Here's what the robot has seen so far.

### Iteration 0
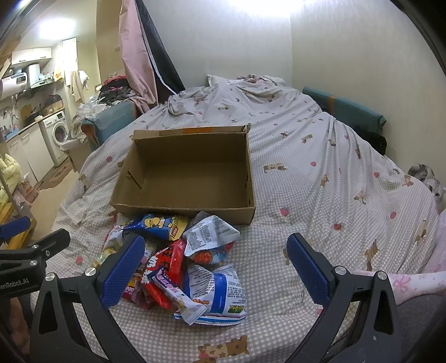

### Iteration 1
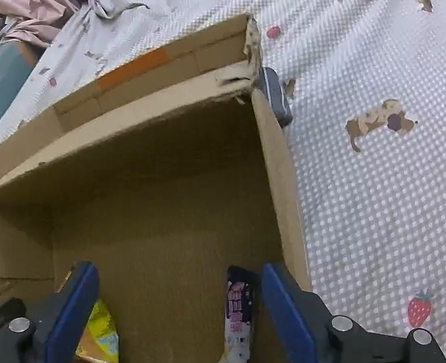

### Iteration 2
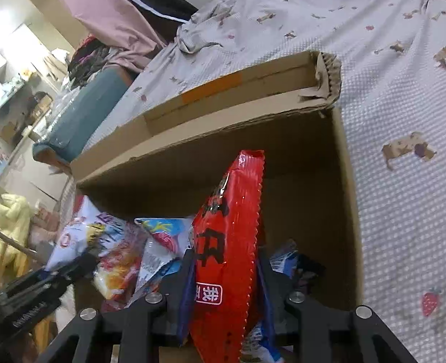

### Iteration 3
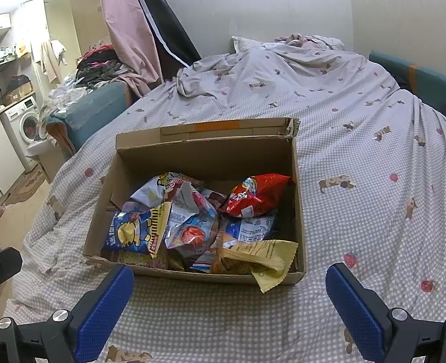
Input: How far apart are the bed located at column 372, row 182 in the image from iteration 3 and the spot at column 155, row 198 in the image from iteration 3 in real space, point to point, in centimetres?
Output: 39.5cm
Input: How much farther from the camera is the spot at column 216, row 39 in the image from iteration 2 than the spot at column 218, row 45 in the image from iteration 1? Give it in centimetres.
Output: 40.6cm
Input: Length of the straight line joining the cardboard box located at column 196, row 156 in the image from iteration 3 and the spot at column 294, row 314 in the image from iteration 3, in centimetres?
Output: 26.2cm
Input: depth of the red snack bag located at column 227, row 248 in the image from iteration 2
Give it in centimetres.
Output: 9.4cm
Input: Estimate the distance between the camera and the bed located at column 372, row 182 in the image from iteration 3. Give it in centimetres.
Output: 39.0cm
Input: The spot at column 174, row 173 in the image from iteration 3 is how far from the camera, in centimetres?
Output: 38.2cm
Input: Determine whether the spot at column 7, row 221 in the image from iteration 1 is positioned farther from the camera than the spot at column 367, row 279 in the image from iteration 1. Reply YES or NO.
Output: YES
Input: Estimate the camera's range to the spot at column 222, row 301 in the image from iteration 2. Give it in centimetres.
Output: 9.0cm
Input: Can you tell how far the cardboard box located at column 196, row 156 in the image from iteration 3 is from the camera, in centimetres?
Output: 35.8cm
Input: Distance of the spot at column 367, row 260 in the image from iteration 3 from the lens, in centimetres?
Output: 28.0cm
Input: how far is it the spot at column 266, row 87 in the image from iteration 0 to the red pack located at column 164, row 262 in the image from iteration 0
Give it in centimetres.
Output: 146.7cm
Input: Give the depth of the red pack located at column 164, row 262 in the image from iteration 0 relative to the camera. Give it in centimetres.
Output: 21.3cm
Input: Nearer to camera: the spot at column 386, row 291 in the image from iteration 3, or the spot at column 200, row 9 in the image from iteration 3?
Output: the spot at column 386, row 291 in the image from iteration 3
